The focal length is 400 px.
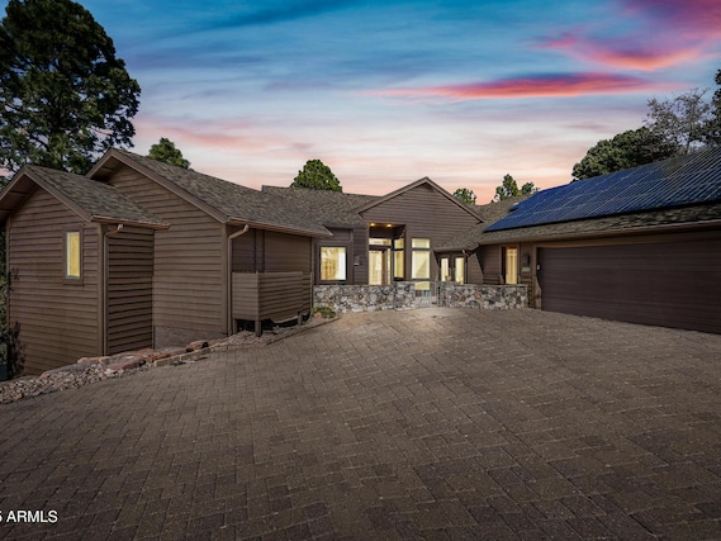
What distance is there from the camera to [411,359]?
8.37 metres

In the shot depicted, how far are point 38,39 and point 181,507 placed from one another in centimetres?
2891

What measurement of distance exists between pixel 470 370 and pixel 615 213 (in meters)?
10.0

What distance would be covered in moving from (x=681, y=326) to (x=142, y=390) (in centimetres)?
1373

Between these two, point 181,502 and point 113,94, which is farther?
point 113,94

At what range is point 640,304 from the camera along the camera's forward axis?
40.1 feet

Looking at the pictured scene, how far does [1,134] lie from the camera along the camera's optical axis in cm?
2156

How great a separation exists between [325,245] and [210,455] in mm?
17044

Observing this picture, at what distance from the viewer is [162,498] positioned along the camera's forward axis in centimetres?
412

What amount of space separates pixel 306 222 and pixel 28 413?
12.1m

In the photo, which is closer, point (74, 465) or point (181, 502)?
point (181, 502)

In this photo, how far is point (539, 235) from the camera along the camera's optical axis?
50.7 ft

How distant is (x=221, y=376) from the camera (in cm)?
836

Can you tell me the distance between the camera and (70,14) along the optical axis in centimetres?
2380

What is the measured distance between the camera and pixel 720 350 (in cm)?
811

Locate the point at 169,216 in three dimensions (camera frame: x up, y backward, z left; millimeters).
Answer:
(1767, -13152, 6177)

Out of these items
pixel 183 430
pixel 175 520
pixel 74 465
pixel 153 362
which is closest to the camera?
pixel 175 520

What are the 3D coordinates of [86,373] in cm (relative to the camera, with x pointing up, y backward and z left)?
(-227, -904, 604)

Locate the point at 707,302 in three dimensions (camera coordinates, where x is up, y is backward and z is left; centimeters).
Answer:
(-85, -1050, -937)

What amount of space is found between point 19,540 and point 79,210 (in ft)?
32.8

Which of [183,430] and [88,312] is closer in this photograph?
[183,430]

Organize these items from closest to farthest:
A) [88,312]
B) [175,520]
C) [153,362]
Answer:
[175,520] < [153,362] < [88,312]

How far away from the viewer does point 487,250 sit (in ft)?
67.9
